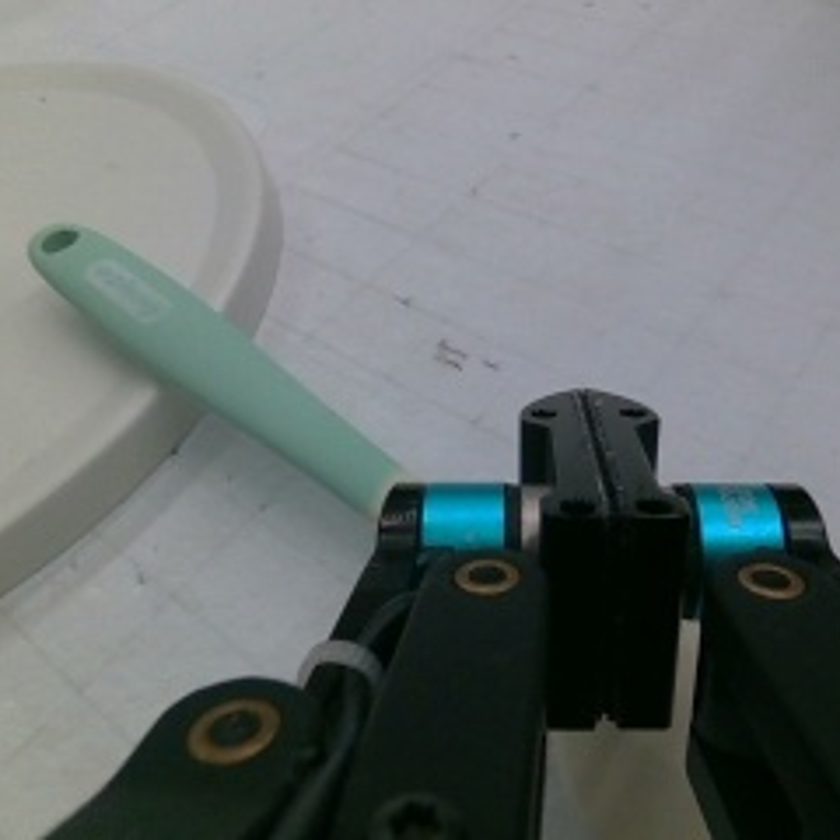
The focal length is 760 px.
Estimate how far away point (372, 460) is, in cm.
13.2
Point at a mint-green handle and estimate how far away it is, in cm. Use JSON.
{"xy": [148, 313], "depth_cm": 14.9}
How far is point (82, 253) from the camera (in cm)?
15.8
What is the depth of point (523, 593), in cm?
6.9
